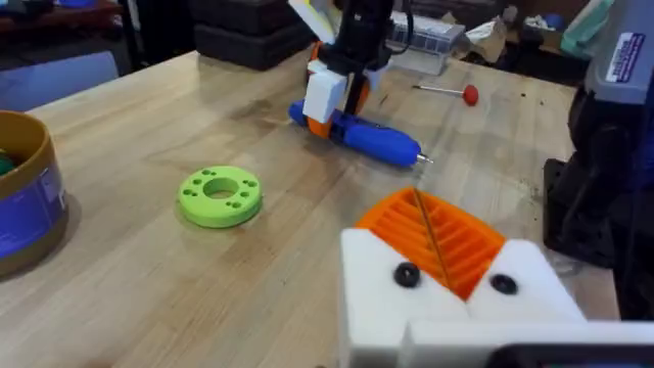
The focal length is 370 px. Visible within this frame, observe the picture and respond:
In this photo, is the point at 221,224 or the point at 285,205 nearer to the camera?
the point at 221,224

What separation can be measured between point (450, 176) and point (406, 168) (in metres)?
0.060

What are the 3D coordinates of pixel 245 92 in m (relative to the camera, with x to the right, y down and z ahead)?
(-0.138, -0.167, 0.653)

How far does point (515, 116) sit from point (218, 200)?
566 millimetres

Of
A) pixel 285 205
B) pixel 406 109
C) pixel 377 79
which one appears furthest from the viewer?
pixel 406 109

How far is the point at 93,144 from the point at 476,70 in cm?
78.8

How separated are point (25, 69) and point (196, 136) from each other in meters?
1.146

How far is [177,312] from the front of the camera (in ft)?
1.017

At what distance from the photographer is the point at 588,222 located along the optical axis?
1.358 feet

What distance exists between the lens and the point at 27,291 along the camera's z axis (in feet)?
1.022

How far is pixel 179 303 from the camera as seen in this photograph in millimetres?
317

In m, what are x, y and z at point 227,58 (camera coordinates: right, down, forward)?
(-0.195, -0.259, 0.749)

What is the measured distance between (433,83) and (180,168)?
1.791 ft

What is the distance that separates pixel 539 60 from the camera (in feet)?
4.726

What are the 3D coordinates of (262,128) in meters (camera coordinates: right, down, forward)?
(-0.094, -0.090, 0.562)

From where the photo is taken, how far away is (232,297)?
32.6cm

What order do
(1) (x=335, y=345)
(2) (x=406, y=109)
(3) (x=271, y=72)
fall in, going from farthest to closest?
(3) (x=271, y=72), (2) (x=406, y=109), (1) (x=335, y=345)

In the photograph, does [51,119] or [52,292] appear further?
[51,119]

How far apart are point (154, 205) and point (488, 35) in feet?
4.449

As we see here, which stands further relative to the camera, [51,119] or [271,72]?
[271,72]

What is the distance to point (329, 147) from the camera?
53.8 cm

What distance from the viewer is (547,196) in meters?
0.474

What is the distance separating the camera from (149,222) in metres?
0.387
